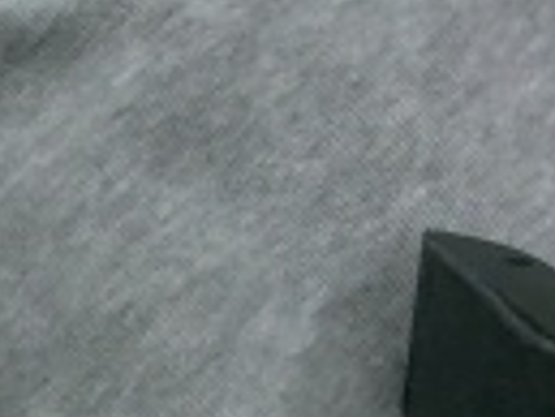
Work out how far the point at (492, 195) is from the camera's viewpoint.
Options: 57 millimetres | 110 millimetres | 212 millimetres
110 millimetres
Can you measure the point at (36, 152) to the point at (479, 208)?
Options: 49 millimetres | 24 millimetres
49 millimetres
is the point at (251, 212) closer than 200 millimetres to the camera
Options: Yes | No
Yes
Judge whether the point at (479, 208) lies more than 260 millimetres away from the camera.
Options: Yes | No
No
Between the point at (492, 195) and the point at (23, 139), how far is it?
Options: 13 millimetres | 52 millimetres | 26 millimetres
52 millimetres
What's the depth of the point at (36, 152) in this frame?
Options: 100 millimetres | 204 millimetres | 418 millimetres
100 millimetres
